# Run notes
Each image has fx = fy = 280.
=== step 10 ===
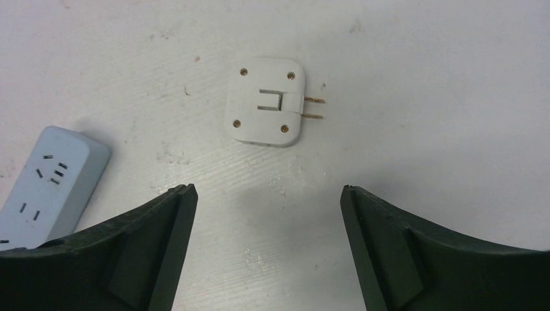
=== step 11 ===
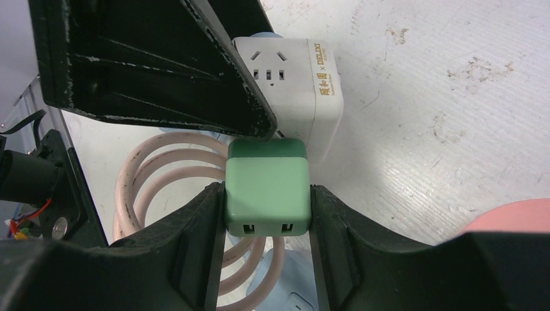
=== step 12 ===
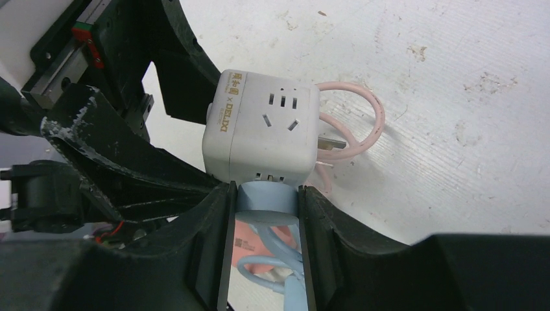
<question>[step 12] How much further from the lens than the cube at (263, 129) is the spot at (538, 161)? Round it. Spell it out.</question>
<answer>nine centimetres</answer>
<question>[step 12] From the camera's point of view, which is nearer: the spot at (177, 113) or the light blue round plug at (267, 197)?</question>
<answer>the light blue round plug at (267, 197)</answer>
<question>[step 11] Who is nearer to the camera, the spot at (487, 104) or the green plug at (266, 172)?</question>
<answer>the green plug at (266, 172)</answer>
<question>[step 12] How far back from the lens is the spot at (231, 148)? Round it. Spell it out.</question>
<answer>thirteen centimetres</answer>
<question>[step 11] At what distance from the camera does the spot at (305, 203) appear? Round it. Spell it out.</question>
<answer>thirteen centimetres</answer>
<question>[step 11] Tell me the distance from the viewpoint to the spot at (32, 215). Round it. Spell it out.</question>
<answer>thirty-seven centimetres</answer>
